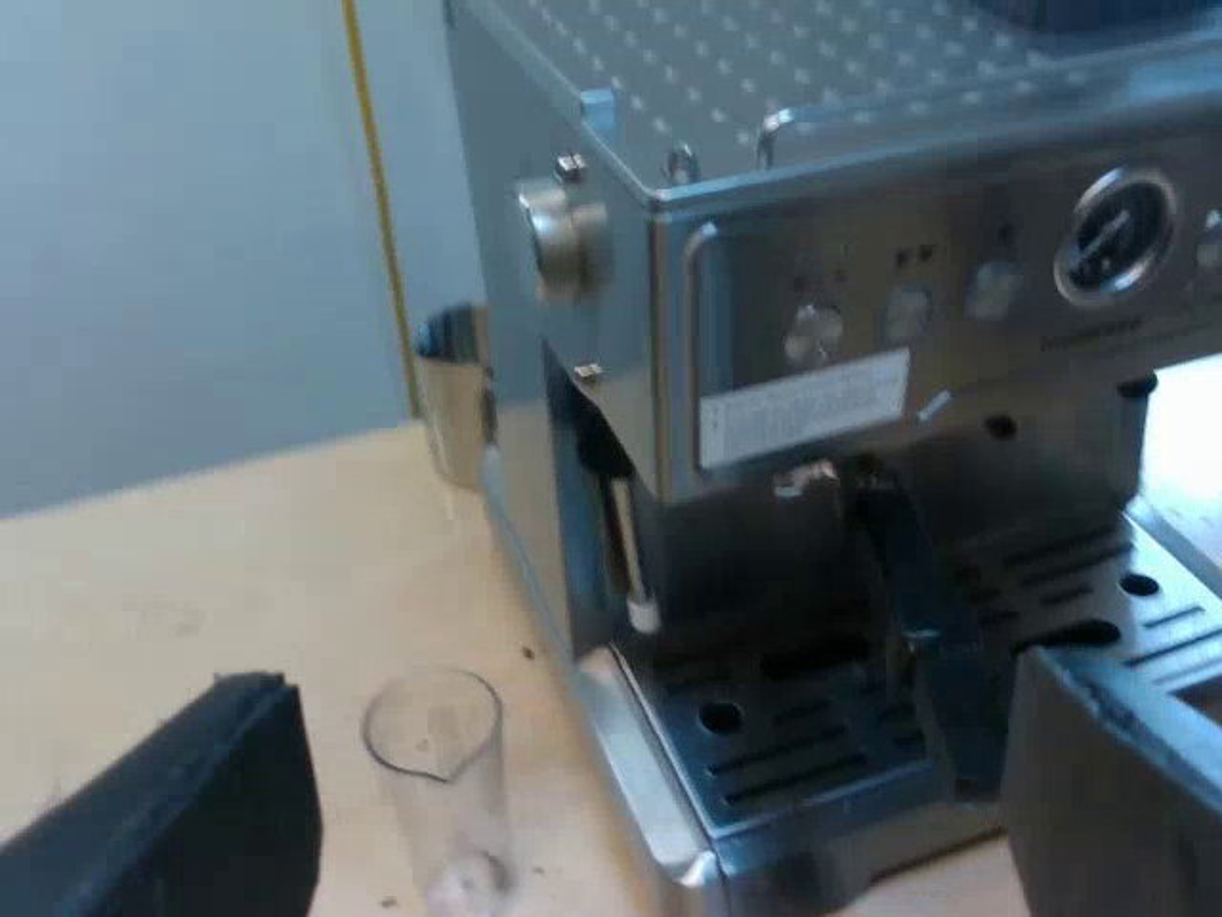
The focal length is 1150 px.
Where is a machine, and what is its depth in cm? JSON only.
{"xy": [846, 272], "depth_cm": 32.0}
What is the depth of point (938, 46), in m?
0.372
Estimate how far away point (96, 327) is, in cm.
110.5
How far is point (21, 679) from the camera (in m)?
0.604
